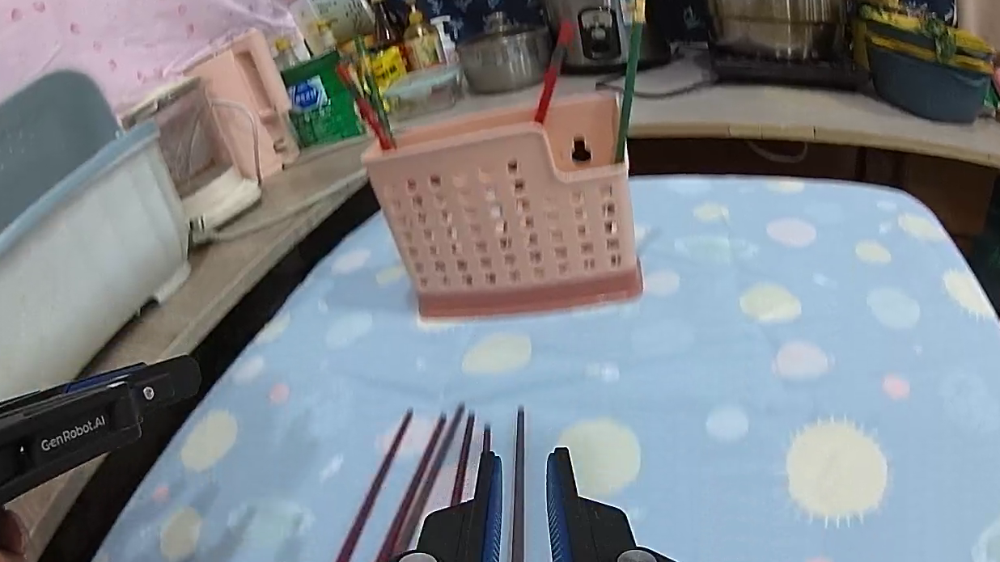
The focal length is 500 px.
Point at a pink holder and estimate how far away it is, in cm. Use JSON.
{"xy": [511, 214], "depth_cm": 33.9}
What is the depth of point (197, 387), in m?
0.192
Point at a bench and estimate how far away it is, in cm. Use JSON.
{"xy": [843, 368], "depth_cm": 27.3}
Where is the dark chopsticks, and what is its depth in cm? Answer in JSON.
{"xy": [445, 444], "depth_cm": 30.8}
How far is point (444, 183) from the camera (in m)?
0.330
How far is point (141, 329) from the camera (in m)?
0.415
